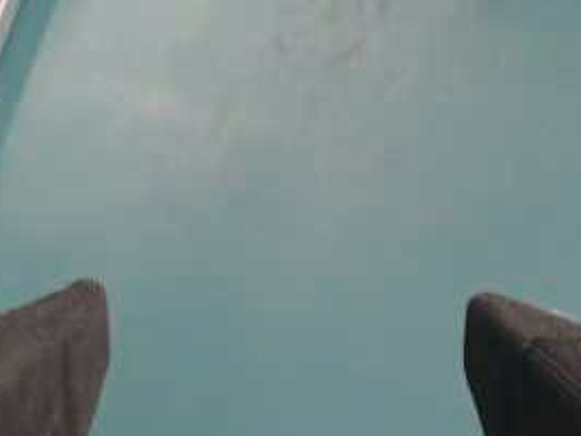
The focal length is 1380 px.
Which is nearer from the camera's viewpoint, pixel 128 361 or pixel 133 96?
pixel 128 361

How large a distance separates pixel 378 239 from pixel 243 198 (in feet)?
0.09

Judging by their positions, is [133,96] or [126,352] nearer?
[126,352]

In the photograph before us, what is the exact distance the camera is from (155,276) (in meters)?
0.26

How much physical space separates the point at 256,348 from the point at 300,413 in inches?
0.60

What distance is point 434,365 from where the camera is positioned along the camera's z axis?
259 mm

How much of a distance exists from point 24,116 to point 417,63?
84 mm

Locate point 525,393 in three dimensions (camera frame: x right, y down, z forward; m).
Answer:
(0.022, 0.016, 0.128)

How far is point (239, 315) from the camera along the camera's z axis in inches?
10.25

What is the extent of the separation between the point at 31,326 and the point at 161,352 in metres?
0.13

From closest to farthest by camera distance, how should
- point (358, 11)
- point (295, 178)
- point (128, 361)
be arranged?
point (128, 361) → point (295, 178) → point (358, 11)

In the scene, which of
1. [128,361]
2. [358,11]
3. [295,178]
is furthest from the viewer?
[358,11]

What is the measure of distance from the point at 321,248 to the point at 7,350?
0.16m

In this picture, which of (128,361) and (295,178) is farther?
(295,178)

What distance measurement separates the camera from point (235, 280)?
0.26m

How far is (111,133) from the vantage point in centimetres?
27.9

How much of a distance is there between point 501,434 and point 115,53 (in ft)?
0.56

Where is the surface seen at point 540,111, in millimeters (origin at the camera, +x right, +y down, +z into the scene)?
(53, -22, 293)

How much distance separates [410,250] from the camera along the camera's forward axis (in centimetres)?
27.2

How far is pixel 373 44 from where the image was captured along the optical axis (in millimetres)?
298

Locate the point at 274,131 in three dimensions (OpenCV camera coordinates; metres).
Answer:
(-0.003, -0.018, 0.284)

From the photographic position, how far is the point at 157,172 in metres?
0.28

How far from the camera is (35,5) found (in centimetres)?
29.5
